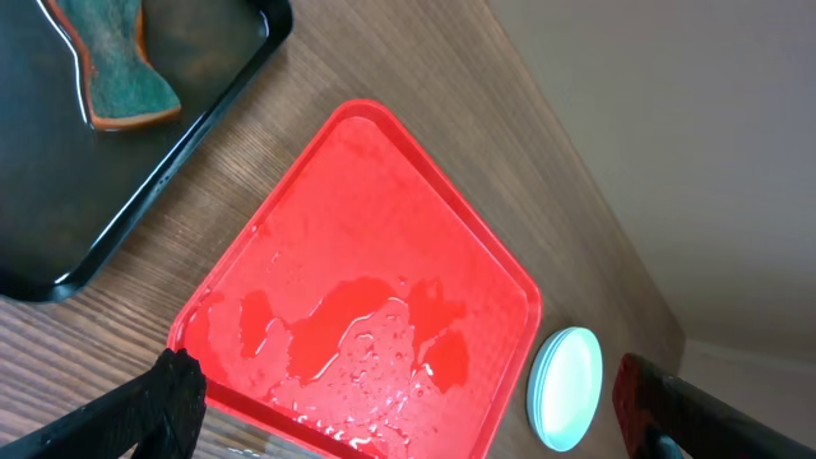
Q: how far to the sponge near (131, 100) from gripper tips in each direction
A: left: 176 mm, then up: 32 mm, then forward: 199 mm
Q: teleop check: sideways distance from claw to the tray near (355, 325)?
A: left: 52 mm
Q: How far must you still advance to be level with the tray near (355, 325)?
A: about 252 mm
